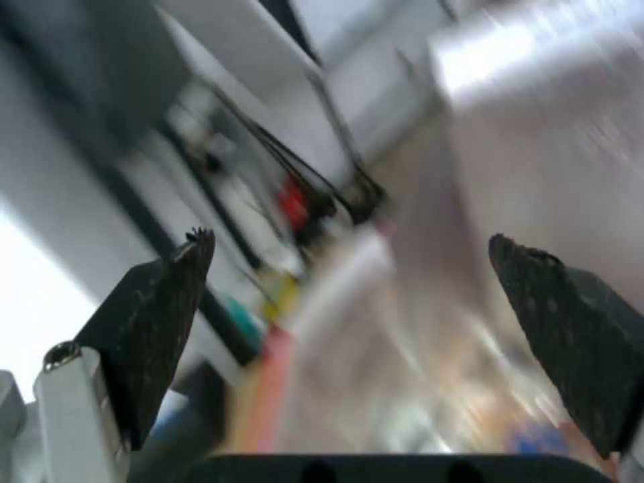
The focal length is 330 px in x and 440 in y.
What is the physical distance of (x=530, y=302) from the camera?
0.331ft

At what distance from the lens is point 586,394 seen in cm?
8.1

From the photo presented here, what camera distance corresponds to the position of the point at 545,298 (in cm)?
9.5

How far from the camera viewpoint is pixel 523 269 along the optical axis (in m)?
0.102

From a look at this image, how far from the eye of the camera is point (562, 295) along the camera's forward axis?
0.289 feet

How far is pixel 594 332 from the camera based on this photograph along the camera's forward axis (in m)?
0.079
